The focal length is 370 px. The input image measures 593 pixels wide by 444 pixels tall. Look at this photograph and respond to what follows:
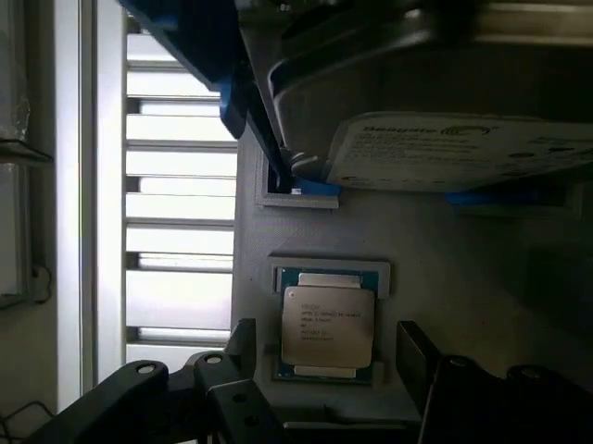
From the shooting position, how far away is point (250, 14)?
0.04m

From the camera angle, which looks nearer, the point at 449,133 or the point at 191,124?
the point at 449,133

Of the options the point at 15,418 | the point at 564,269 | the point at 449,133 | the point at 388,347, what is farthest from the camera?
the point at 15,418

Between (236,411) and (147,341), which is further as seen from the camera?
(147,341)

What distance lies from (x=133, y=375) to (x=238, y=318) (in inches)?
3.65

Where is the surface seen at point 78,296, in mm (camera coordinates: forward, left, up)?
(190, 114, -37)

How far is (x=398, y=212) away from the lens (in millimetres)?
177

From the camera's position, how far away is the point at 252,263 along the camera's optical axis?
18.1cm

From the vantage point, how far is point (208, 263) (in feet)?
0.62

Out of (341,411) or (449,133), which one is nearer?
(449,133)

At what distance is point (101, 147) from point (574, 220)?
23.9 centimetres

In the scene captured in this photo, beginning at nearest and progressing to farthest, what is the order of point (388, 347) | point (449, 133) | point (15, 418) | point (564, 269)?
1. point (449, 133)
2. point (564, 269)
3. point (388, 347)
4. point (15, 418)

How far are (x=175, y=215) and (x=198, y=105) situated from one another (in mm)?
57

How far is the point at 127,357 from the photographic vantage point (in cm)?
19.2

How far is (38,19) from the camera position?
973 mm

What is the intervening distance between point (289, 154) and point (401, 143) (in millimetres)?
33

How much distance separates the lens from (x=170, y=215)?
0.19 m

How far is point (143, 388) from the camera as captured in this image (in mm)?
87

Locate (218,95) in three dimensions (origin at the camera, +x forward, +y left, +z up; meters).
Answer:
(0.185, 0.039, 0.067)

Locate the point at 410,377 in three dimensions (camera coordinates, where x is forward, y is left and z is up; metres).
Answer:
(0.124, -0.039, -0.052)

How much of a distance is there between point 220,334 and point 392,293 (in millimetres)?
91

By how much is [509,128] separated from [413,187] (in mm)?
90

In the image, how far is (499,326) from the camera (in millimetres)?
179
